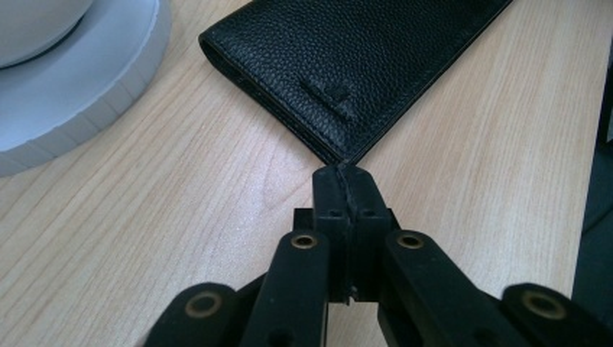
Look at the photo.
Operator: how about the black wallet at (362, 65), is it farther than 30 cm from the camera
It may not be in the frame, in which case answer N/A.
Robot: no
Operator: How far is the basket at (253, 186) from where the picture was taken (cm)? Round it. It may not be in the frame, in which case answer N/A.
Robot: N/A
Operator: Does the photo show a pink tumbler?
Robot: no
